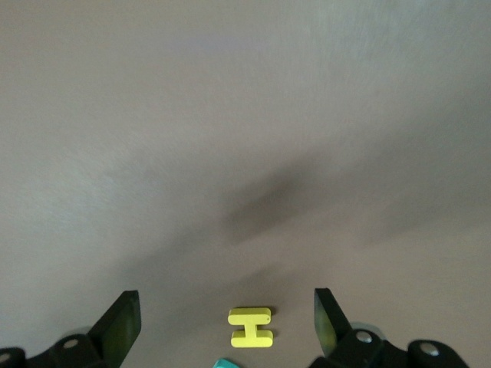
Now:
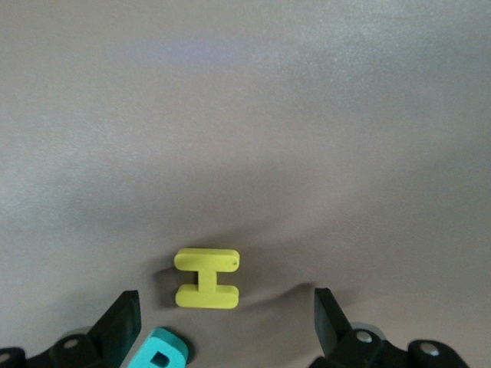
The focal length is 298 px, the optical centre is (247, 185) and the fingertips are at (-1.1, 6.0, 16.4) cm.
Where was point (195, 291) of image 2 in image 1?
[243, 337]
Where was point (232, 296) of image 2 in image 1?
[268, 339]
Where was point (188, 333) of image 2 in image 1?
[241, 362]
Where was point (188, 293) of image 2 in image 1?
[239, 338]
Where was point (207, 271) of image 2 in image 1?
[250, 324]
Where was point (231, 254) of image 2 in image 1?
[265, 312]
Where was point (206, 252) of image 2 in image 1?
[248, 312]
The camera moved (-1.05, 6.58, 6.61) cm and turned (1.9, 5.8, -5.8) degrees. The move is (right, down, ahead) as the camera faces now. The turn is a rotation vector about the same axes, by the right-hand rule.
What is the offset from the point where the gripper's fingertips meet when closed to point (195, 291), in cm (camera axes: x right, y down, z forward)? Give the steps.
Same point in image 1: (243, 337)
Lens distortion: small
Without the rotation = (243, 337) rotated by (-1.9, -5.8, 5.8) degrees = (196, 348)
Shift in y = 348 - 291 = 57 px
Pixels from centre = 348 - 185 = 163 px
Depth = (focal length × move down - pixels from centre × move ahead) / shift = (298 × 6.58 - 163 × 6.61) / 57 = (1960.84 - 1077.43) / 57 = 883.41 / 57 = 15.5 cm
Right of the camera = (x - centre x) × depth / focal length = (195 - 247) × 15.5 / 298 = -2.7 cm
Down from the camera = (y - centre y) × depth / focal length = (291 - 185) × 15.5 / 298 = 5.5 cm
Offset = (right, down, depth) - fingertips = (-2.7, 5.5, 15.5) - (-1.1, 6.0, 16.4) = (-1.6, -0.5, -0.9) cm
Is that point where the fingertips would close? yes
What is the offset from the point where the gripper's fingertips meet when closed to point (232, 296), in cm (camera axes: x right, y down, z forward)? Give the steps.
Same point in image 1: (268, 339)
Lens distortion: small
Without the rotation = (268, 339) rotated by (-1.9, -5.8, 5.8) degrees = (221, 352)
Shift in y = 352 - 296 = 56 px
Pixels from centre = 352 - 185 = 167 px
Depth = (focal length × move down - pixels from centre × move ahead) / shift = (298 × 6.58 - 167 × 6.61) / 56 = (1960.84 - 1103.87) / 56 = 856.97 / 56 = 15.3 cm
Right of the camera = (x - centre x) × depth / focal length = (232 - 247) × 15.3 / 298 = -0.8 cm
Down from the camera = (y - centre y) × depth / focal length = (296 - 185) × 15.3 / 298 = 5.7 cm
Offset = (right, down, depth) - fingertips = (-0.8, 5.7, 15.3) - (-1.1, 6.0, 16.4) = (0.3, -0.3, -1.1) cm
Is that point where the fingertips would close? yes
